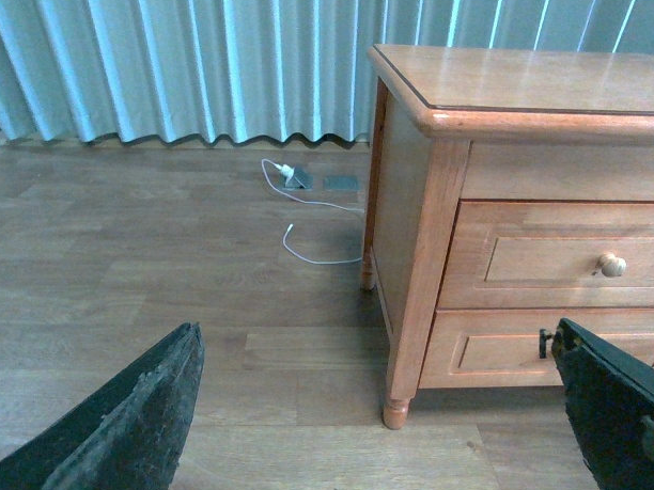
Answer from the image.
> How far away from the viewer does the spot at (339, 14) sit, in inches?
58.7 inches
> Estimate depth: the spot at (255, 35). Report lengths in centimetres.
151.3 centimetres
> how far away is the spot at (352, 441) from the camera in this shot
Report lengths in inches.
25.6 inches
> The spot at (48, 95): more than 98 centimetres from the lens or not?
yep
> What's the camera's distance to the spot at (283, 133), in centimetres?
170.9 centimetres
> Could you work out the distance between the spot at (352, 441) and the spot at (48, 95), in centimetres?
165.1 centimetres
